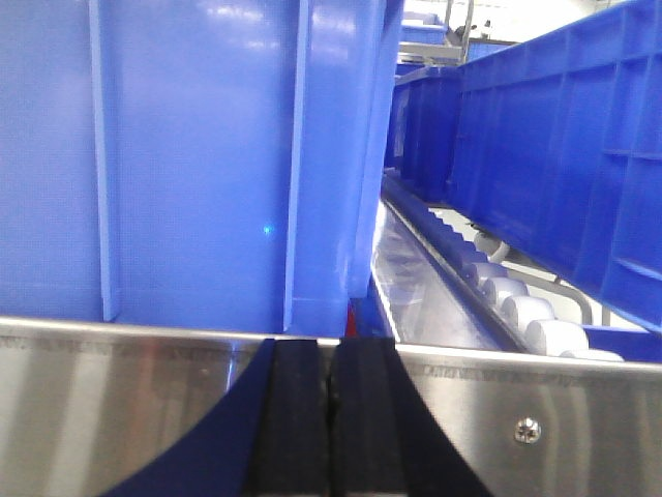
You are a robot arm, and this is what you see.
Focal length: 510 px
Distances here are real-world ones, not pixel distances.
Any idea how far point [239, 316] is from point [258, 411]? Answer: 12.0 centimetres
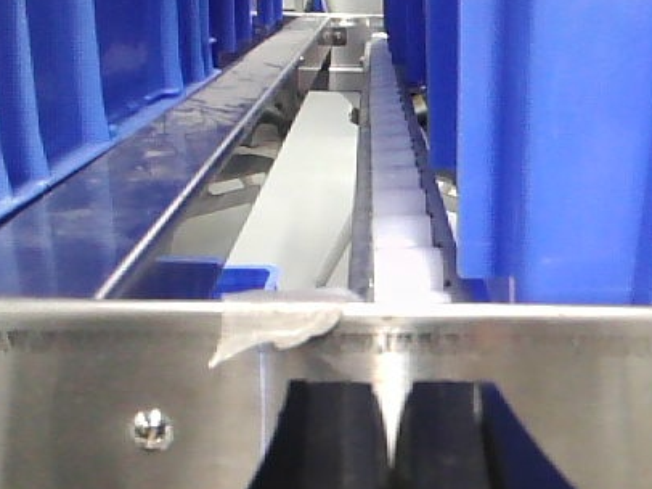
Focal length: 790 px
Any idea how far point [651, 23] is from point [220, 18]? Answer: 51.7 centimetres
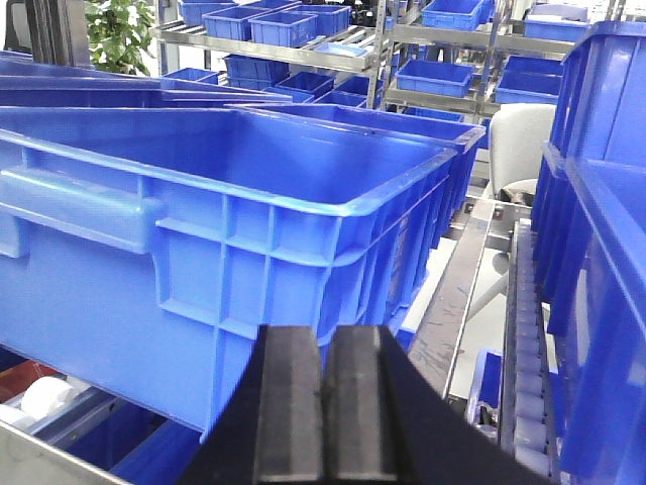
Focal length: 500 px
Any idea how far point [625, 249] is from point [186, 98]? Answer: 67.7 centimetres
